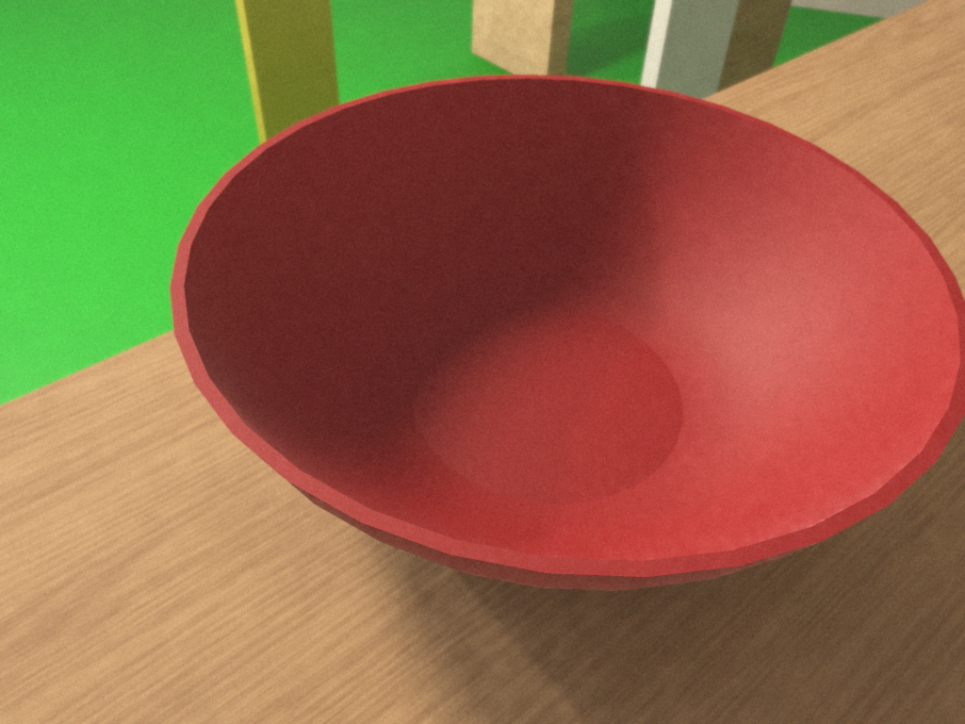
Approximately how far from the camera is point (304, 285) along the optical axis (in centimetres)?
22.8

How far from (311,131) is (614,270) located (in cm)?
10.5

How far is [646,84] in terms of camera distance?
159.3cm

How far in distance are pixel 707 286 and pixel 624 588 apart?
0.14 m

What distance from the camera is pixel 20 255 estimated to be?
148.4 cm

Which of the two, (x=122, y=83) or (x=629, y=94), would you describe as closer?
(x=629, y=94)

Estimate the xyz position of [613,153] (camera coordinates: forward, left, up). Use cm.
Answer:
(26.4, -4.3, 6.9)

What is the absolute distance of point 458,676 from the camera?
0.17 metres

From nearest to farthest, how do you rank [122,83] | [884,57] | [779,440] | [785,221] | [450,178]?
[779,440] < [785,221] < [450,178] < [884,57] < [122,83]

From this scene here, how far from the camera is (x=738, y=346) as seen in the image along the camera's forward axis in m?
0.24

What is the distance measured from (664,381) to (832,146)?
181 millimetres

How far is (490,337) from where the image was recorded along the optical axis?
249mm

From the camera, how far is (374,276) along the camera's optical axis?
24.8cm

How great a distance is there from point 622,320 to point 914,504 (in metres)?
0.10

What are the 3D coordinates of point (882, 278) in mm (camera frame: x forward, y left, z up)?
(209, -104, 22)

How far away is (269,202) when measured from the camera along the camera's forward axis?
22.2cm
